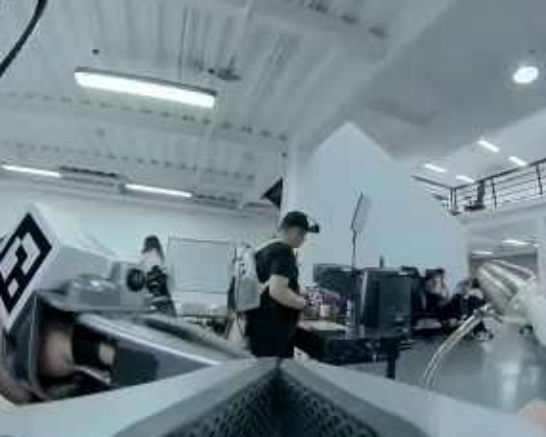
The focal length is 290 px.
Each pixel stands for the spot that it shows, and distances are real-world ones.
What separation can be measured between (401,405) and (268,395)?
4.8cm

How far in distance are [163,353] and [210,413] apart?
2.65 inches

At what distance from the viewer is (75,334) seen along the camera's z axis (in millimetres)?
137

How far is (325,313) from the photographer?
2366 millimetres

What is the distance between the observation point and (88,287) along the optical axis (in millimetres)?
159

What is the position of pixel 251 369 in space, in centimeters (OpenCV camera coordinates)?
(-0.8, 5.3, 9.4)

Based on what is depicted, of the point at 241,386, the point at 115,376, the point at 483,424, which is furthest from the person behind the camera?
the point at 115,376

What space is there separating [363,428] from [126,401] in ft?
0.206

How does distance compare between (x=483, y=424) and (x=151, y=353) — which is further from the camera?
(x=151, y=353)

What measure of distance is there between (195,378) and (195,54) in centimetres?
259.7

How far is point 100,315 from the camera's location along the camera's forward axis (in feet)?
0.493

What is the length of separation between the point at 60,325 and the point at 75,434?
118 millimetres

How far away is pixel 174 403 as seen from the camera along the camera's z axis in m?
0.068

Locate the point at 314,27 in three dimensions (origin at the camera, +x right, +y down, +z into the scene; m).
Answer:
(0.260, -1.259, 1.694)

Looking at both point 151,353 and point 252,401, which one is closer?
point 252,401

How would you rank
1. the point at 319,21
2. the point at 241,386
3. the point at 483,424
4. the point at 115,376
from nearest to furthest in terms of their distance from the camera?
the point at 483,424 < the point at 241,386 < the point at 115,376 < the point at 319,21

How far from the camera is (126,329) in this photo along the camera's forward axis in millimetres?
139

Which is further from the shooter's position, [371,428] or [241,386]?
[241,386]

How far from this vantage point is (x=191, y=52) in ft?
7.054

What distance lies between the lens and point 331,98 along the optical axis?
2.490 metres

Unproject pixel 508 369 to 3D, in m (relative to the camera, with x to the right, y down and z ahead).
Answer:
(2.396, 1.538, 2.213)

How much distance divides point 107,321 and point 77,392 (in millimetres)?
55

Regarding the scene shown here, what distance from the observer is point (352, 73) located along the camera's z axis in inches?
85.82
